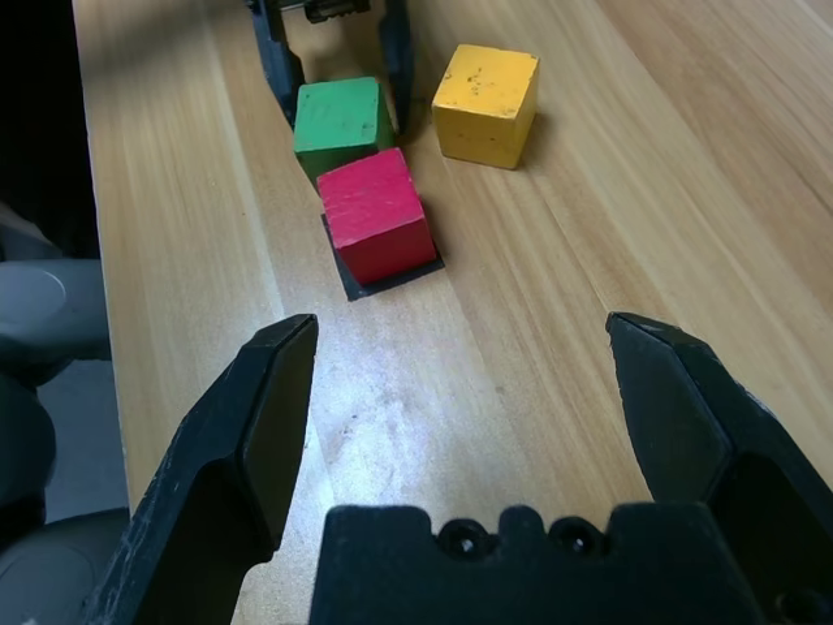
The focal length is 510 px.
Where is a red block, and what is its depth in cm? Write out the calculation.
Pixel: (374, 211)
Endpoints: (354, 163), (396, 274)
Apparent span = √((396 − 354)² + (274 − 163)²) = 119 px
Actual span ≈ 5.4 cm
Distance = focal length × actual span / apparent span = 510 × 5.4 / 119 = 23.1 cm
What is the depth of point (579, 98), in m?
0.27
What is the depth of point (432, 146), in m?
0.27
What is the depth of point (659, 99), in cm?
26.0
